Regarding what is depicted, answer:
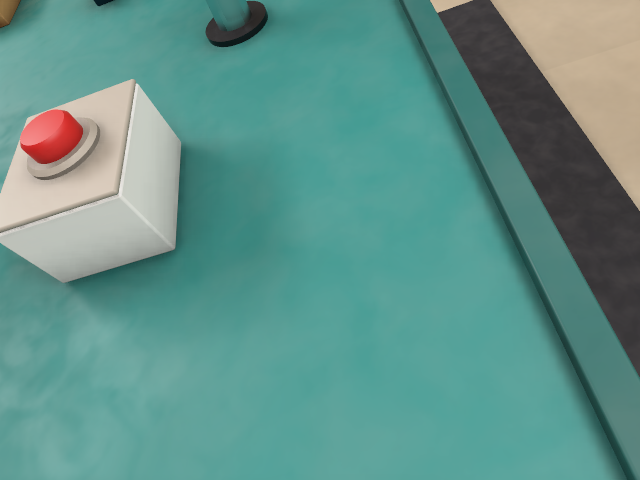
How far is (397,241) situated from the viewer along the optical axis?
27.2cm

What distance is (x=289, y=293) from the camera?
0.274 metres

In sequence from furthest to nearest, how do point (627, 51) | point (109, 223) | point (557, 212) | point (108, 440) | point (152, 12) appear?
point (627, 51) > point (557, 212) > point (152, 12) > point (109, 223) > point (108, 440)

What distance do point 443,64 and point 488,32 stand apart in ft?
4.648

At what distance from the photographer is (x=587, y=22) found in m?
1.453

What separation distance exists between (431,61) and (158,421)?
29.6 cm

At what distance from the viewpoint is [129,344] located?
287 mm

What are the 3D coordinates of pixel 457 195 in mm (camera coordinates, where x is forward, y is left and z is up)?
(277, -82, 27)

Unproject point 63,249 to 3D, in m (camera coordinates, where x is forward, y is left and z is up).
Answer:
(0.301, 0.166, -0.006)

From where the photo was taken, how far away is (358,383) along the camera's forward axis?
9.18 inches

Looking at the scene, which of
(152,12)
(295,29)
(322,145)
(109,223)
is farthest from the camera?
(152,12)

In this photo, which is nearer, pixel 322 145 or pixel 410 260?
pixel 410 260

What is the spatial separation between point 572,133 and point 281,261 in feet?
3.948

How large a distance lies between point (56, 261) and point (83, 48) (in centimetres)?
33.6

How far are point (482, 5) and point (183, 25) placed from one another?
57.62 inches

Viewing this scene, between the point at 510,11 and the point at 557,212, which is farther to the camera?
the point at 510,11

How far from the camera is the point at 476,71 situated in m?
1.456

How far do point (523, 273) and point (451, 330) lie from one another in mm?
48

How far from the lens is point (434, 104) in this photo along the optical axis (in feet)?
1.061

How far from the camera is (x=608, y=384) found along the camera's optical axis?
193 mm

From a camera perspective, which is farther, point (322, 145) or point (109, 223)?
point (322, 145)

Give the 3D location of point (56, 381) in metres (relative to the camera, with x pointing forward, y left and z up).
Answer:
(0.287, 0.163, -0.088)

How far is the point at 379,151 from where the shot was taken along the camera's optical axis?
31.4cm
